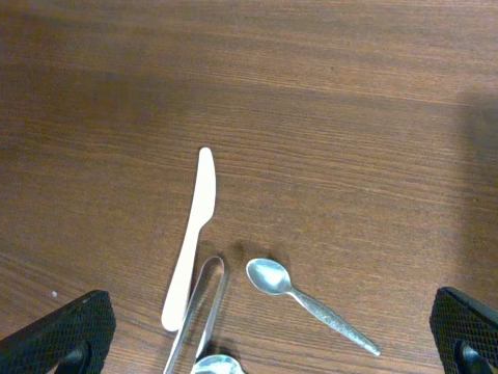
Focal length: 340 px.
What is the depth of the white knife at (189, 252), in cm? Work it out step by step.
Real size ≈ 17.2 cm
Edges: (171, 331), (212, 156)
Apparent size = √((212 - 171)² + (331 - 156)²) = 180 px
Distance = focal length × real size / apparent size = 340 × 17.2 / 180 = 32.5 cm
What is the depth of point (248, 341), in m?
0.298
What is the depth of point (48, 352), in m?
0.069
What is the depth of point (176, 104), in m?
0.378
